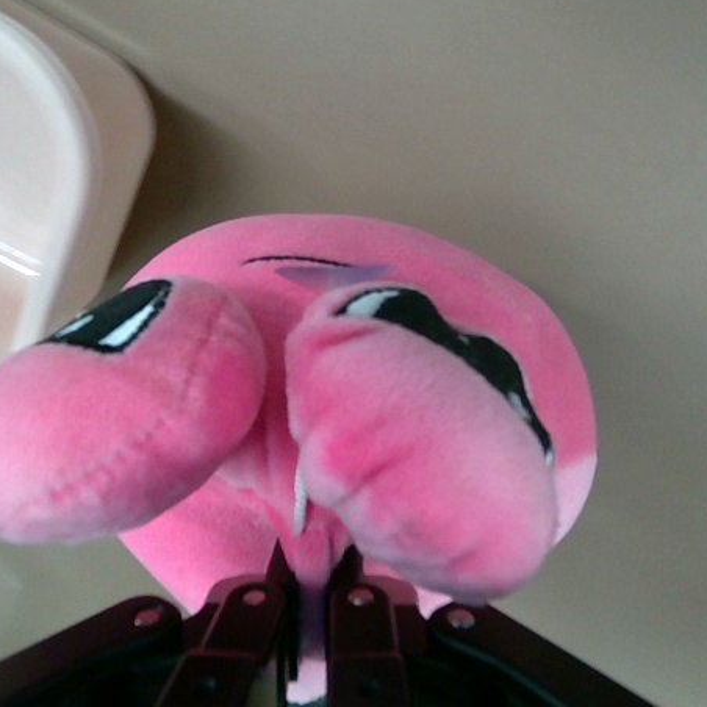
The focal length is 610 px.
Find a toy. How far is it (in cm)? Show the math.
Location: (322, 385)
Opposite edges: (75, 319), (543, 557)
Apparent size = sqrt((543 - 75)**2 + (557 - 319)**2) = 525 px
True size ~ 8.9 cm
Depth = focal length * true size / apparent size = 610 * 8.9 / 525 = 10.3 cm
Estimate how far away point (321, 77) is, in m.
0.385
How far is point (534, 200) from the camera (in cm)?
40.5
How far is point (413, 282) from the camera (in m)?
0.152
